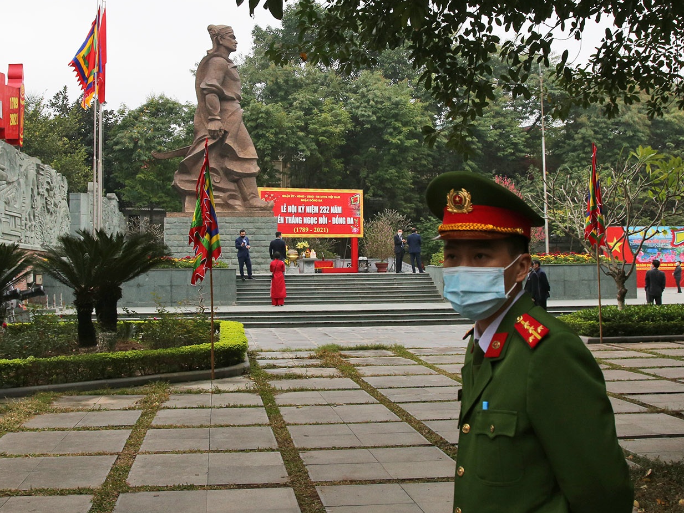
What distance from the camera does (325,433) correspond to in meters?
7.09

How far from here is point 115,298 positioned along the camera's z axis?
1186 cm

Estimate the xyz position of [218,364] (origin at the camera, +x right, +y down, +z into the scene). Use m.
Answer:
(-1.62, 1.40, 10.59)

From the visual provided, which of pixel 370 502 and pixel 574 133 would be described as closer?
pixel 370 502

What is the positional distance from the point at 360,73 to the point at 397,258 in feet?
59.5

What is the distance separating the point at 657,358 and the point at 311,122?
27629 mm

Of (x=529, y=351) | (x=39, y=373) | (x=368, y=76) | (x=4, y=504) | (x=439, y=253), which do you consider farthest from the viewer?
(x=368, y=76)

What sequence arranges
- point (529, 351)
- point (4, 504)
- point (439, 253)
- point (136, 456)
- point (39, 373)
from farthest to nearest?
point (439, 253)
point (39, 373)
point (136, 456)
point (4, 504)
point (529, 351)

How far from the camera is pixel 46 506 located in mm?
4912

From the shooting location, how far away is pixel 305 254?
97.2ft

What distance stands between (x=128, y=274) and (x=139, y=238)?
0.58 m

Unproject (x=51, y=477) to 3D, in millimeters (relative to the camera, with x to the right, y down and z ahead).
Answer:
(-1993, 1517, 5570)

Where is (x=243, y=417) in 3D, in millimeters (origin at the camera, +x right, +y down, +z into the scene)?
(-949, 1540, 7791)

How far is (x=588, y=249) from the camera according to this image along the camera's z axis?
2308 centimetres

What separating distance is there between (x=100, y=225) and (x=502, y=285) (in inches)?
838

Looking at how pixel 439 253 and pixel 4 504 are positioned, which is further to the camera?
pixel 439 253

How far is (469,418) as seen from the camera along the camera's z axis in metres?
2.14

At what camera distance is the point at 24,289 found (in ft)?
64.9

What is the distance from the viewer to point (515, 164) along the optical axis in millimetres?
44058

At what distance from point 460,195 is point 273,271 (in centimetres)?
1874

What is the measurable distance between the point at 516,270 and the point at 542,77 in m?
28.7

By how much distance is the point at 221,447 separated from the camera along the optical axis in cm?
650

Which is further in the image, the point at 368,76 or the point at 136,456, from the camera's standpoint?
the point at 368,76
